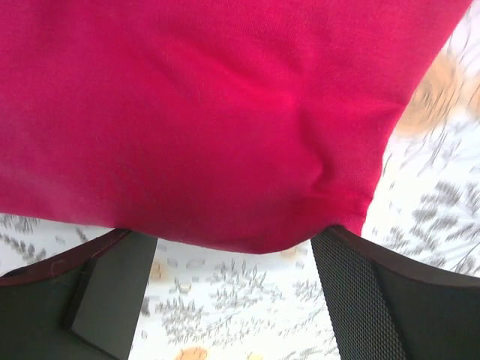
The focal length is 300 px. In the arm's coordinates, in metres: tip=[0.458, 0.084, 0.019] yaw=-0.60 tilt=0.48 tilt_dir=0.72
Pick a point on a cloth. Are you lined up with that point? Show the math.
Cloth: pixel (227, 125)
Where the gripper would land: (231, 218)
Offset right in the image ≈ -0.003 m
Offset up in the image ≈ 0.048 m
Image right, in the arm's axes = (cos(yaw), sin(yaw)) = (cos(-0.60), sin(-0.60)) = (0.825, -0.565)
Image up, in the arm's axes = (-sin(yaw), cos(yaw)) = (0.565, 0.825)
Move = offset right · image right + offset up · image up = -0.003 · (0.825, -0.565) + 0.048 · (0.565, 0.825) = (0.025, 0.041) m
Target = tip + move = (0.458, 0.084) + (0.025, 0.041) = (0.483, 0.125) m
Distance to move = √(0.025² + 0.041²) = 0.048 m
Lined up (within 0.02 m)? 0.048 ≥ 0.02, so no
